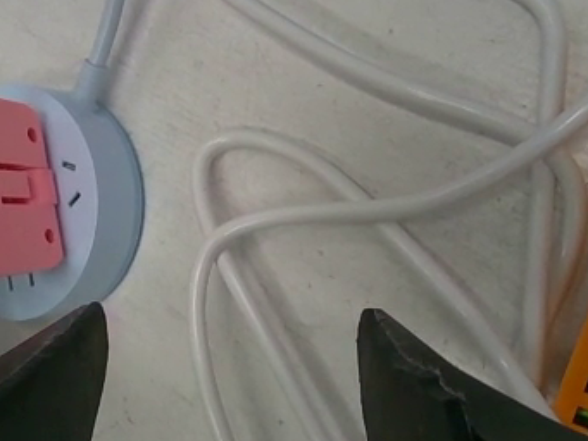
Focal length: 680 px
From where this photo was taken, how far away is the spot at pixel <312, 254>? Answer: around 25.1 cm
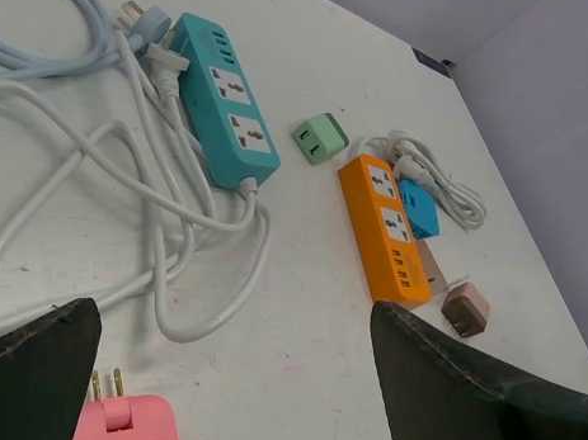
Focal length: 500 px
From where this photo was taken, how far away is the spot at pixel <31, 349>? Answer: around 9.9 cm
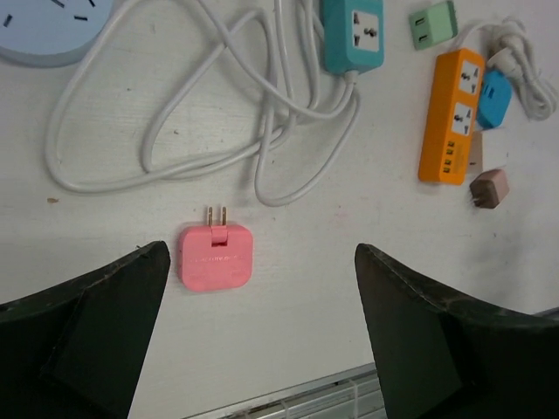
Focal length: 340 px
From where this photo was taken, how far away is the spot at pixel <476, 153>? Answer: around 44.5 cm
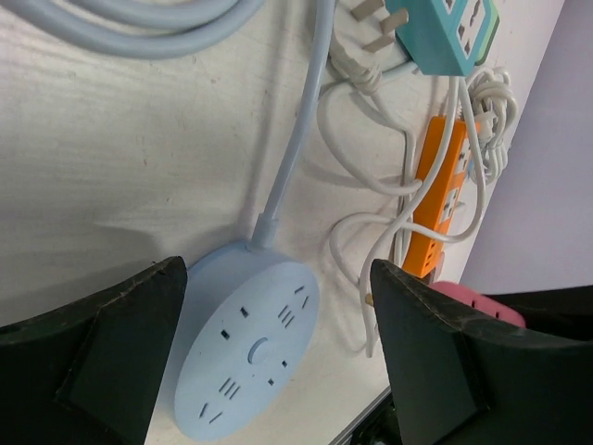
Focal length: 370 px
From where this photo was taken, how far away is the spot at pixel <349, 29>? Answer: around 16.5 cm
